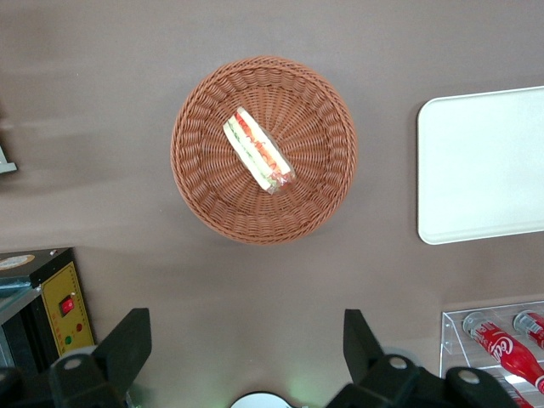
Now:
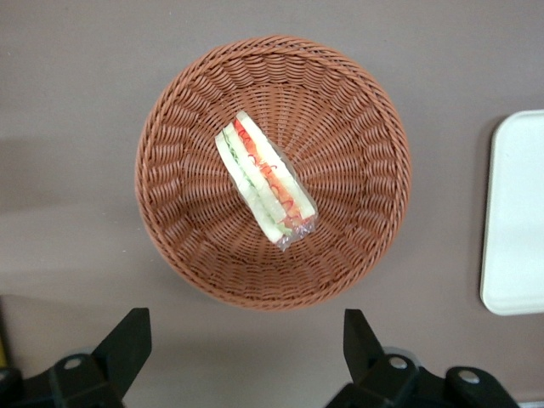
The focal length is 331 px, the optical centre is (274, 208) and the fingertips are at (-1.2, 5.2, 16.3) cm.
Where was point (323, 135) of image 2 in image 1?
[297, 121]
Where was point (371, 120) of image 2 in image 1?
[328, 109]
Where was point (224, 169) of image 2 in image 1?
[230, 147]
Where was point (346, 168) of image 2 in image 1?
[314, 143]
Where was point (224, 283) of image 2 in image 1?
[234, 227]
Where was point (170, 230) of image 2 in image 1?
[195, 191]
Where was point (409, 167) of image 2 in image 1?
[355, 140]
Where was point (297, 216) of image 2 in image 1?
[279, 172]
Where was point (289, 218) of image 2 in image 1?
[274, 174]
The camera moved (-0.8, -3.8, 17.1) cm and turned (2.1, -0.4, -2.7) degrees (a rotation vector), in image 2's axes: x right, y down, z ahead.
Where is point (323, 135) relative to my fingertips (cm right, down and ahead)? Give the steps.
In image 1: (297, 121)
Lens distortion: small
With the camera's turn undone = (297, 121) rotated by (-2.1, 0.4, 2.7) degrees = (303, 135)
Shift in x = 303 - 323 = -20 px
Pixels from centre = 303 - 274 = 29 px
Depth = (focal length * move right - pixels from centre * move ahead) / shift = (331 * (-0.8) - 29 * 17.1) / (-20) = (-264.8 - 495.9) / (-20) = -760.7 / (-20) = 38.0 cm
Right of the camera = (x - centre x) * depth / focal length = (323 - 274) * 38.0 / 331 = 5.6 cm
Down from the camera = (y - centre y) * depth / focal length = (135 - 208) * 38.0 / 331 = -8.4 cm
From the fingertips = (right, down, depth) - fingertips = (5.6, -8.4, 38.0) - (-1.2, 5.2, 16.3) = (6.8, -13.6, 21.7) cm
Would the fingertips close on that exact spot? no
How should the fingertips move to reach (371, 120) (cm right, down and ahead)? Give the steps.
In image 1: (328, 109)
Lens distortion: small
With the camera's turn undone = (328, 109) rotated by (-2.1, 0.4, 2.7) degrees = (334, 125)
Shift in x = 334 - 371 = -37 px
Pixels from centre = 334 - 274 = 60 px
Depth = (focal length * move right - pixels from centre * move ahead) / shift = (331 * (-0.8) - 60 * 17.1) / (-37) = (-264.8 - 1026) / (-37) = -1290.8 / (-37) = 34.9 cm
Right of the camera = (x - centre x) * depth / focal length = (371 - 274) * 34.9 / 331 = 10.2 cm
Down from the camera = (y - centre y) * depth / focal length = (120 - 208) * 34.9 / 331 = -9.3 cm
From the fingertips = (right, down, depth) - fingertips = (10.2, -9.3, 34.9) - (-1.2, 5.2, 16.3) = (11.4, -14.5, 18.6) cm
Would the fingertips close on that exact spot? no
